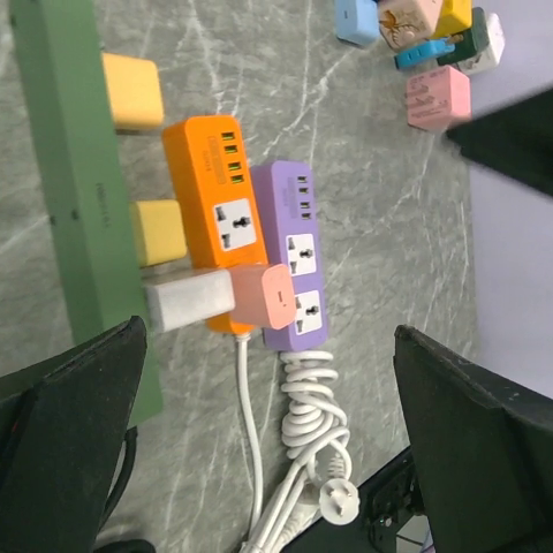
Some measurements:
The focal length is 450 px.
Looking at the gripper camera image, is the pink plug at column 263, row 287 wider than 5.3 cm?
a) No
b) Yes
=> a
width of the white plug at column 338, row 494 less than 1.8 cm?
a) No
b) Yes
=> a
